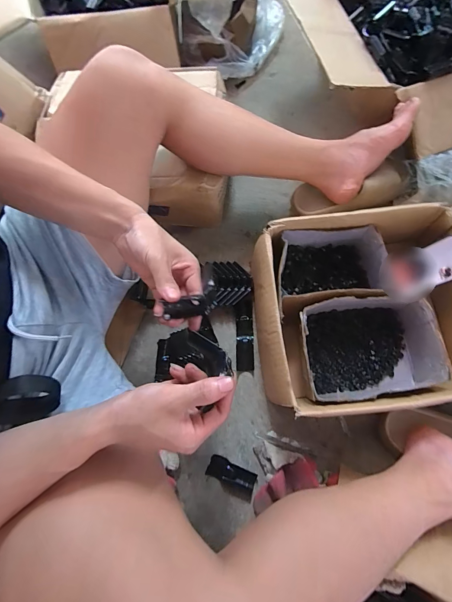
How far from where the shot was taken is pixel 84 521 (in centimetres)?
33.8

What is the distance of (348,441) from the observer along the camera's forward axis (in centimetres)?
51.4

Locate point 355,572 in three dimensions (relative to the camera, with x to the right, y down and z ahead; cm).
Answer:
(14.4, 28.8, 32.9)

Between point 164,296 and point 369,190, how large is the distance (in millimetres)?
444

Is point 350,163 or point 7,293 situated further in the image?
point 350,163

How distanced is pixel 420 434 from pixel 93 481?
446 millimetres

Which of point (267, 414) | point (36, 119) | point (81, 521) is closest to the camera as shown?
point (81, 521)

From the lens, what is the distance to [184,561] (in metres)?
0.315

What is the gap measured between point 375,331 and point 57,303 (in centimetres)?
50.6

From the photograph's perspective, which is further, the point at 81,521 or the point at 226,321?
the point at 226,321

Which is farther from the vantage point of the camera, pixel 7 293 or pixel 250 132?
pixel 250 132

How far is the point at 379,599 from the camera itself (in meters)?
0.444

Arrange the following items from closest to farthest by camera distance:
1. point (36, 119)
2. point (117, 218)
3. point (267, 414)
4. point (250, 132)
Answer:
point (117, 218) → point (250, 132) → point (267, 414) → point (36, 119)

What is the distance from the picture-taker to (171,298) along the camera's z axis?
1.181ft

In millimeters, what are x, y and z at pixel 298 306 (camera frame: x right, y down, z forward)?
(125, 7, 481)

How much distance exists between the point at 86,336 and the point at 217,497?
1.088 feet

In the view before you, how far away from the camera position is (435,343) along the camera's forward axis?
1.451 feet

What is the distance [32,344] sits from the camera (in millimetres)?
412

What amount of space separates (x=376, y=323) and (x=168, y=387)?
38.2 cm

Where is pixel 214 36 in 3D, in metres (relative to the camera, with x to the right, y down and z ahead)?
(-0.016, -0.580, 0.637)

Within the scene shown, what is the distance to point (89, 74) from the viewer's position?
42.8 centimetres

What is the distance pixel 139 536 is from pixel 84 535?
0.169ft

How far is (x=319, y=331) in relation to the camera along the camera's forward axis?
0.531 m
